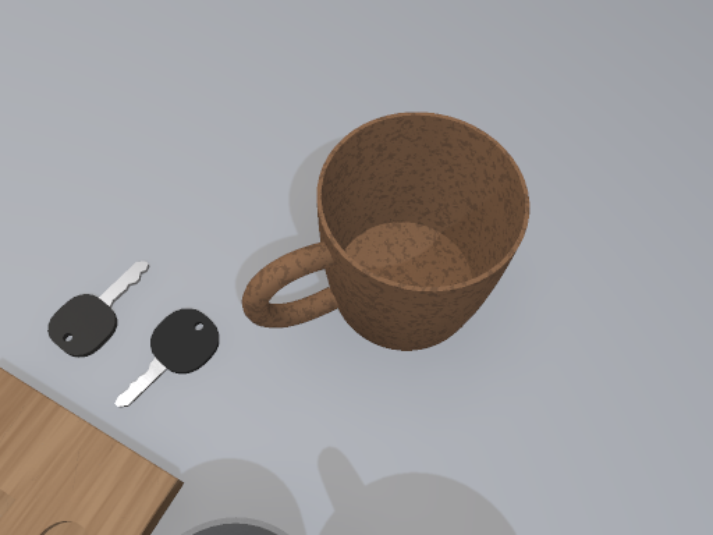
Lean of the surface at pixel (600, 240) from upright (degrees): 90 deg
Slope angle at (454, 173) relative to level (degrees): 88 deg
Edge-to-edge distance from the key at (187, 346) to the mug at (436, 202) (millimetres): 30 mm
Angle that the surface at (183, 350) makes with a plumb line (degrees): 90 deg
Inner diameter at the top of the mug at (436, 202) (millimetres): 73 mm
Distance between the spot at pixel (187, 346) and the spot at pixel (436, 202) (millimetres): 128 mm
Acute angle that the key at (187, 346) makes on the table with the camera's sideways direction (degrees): 50 deg
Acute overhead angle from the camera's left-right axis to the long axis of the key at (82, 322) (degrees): 53 deg
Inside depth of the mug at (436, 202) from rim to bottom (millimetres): 72 mm
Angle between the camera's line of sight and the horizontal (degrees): 63 deg
